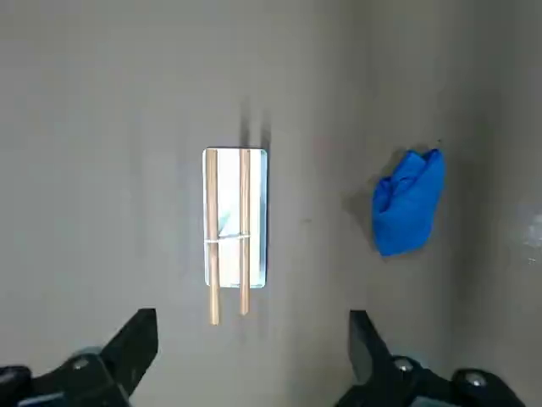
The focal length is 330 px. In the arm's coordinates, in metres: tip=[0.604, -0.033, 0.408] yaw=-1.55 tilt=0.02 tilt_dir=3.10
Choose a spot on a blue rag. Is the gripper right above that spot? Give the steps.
Blue rag: at (405, 198)
Where the gripper would land: (272, 201)
Offset right in the picture ≈ 0.213 m
Offset up in the picture ≈ 0.009 m
Picture right, in the arm's axes = (cos(yaw), sin(yaw)) = (cos(-1.55), sin(-1.55)) = (0.021, -1.000)
Picture up, in the arm's axes = (-sin(yaw), cos(yaw)) = (1.000, 0.021)
Move = offset right · picture right + offset up · picture up = 0.213 · (0.021, -1.000) + 0.009 · (1.000, 0.021) = (0.013, -0.213) m
Target = tip + move = (0.604, -0.033) + (0.013, -0.213) = (0.617, -0.246) m
Distance to move = √(0.013² + (-0.213)²) = 0.213 m
Lined up (within 0.02 m)? 0.213 ≥ 0.02, so no
